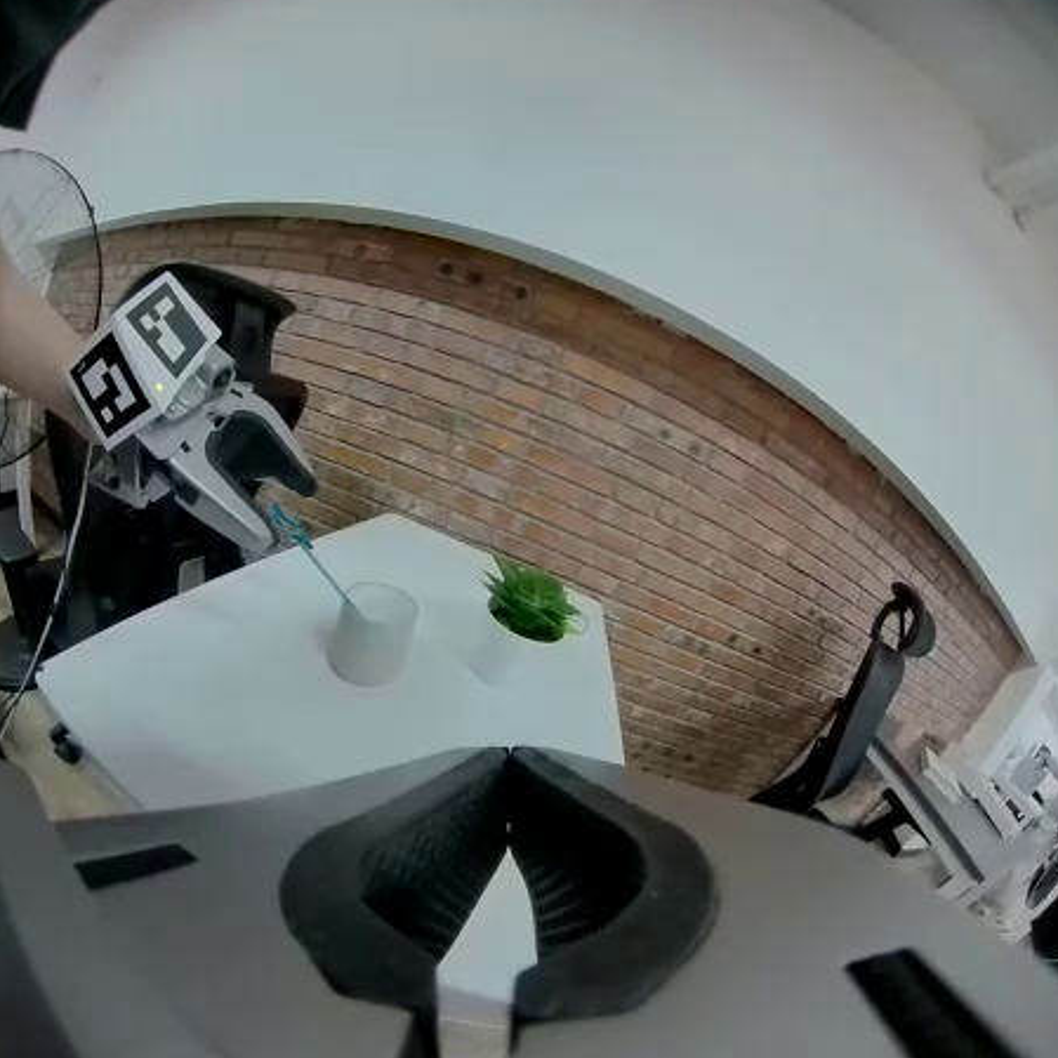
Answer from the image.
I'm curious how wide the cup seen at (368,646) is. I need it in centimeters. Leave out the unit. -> 8.2
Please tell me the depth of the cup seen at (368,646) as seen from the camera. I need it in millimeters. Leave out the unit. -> 361
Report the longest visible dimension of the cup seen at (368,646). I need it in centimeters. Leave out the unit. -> 12.1
